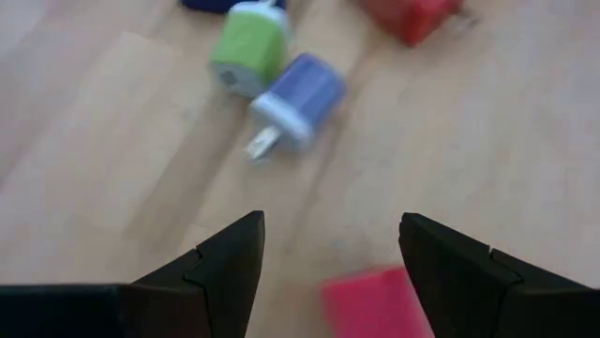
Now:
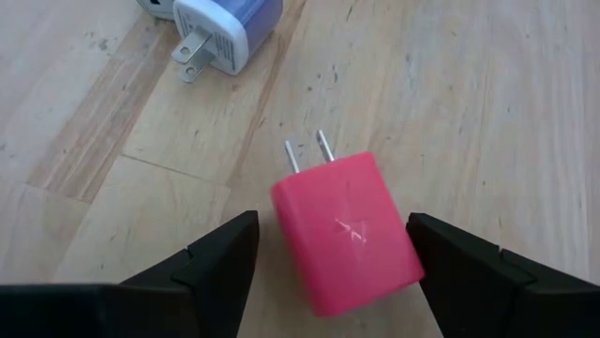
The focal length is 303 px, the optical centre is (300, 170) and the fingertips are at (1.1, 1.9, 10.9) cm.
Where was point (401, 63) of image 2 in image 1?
[447, 151]
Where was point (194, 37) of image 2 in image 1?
[267, 132]
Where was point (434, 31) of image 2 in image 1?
[481, 122]
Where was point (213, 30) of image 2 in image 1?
[284, 128]
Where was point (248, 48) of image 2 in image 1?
[312, 137]
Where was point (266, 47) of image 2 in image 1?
[326, 128]
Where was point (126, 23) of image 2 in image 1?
[205, 93]
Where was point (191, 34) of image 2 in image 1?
[265, 129]
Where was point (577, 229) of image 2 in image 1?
out of view
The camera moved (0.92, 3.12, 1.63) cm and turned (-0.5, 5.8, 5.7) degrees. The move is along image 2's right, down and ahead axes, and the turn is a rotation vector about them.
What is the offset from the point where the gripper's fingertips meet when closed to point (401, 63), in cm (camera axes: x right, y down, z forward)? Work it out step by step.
Same point in image 1: (447, 151)
Lens distortion: small
Corrected for the turn = (447, 151) rotated by (0.5, -5.8, -5.7) degrees = (408, 137)
Parallax in y = 137 - 63 = 74 px
Pixels from centre = 137 - 170 = -33 px
Depth = (focal length * move down - pixels from centre * move ahead) / parallax = (303 * 3.12 - (-33) * 1.63) / 74 = (945.36 - (-53.79)) / 74 = 999.15 / 74 = 13.5 cm
Right of the camera = (x - centre x) * depth / focal length = (401 - 300) * 13.5 / 303 = 4.5 cm
Down from the camera = (y - centre y) * depth / focal length = (63 - 170) * 13.5 / 303 = -4.8 cm
Offset = (right, down, depth) - fingertips = (4.5, -4.8, 13.5) - (1.1, 1.9, 10.9) = (3.4, -6.7, 2.6) cm
Between the fingers? no
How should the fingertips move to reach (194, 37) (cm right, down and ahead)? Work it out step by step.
Same point in image 1: (267, 132)
Lens distortion: small
Corrected for the turn = (267, 132) rotated by (0.5, -5.8, -5.7) degrees = (232, 134)
Parallax in y = 134 - 37 = 97 px
Pixels from centre = 134 - 170 = -36 px
Depth = (focal length * move down - pixels from centre * move ahead) / parallax = (303 * 3.12 - (-36) * 1.63) / 97 = (945.36 - (-58.68)) / 97 = 1004.04 / 97 = 10.4 cm
Right of the camera = (x - centre x) * depth / focal length = (194 - 300) * 10.4 / 303 = -3.6 cm
Down from the camera = (y - centre y) * depth / focal length = (37 - 170) * 10.4 / 303 = -4.6 cm
Offset = (right, down, depth) - fingertips = (-3.6, -4.6, 10.4) - (1.1, 1.9, 10.9) = (-4.7, -6.5, -0.5) cm
Between the fingers? no
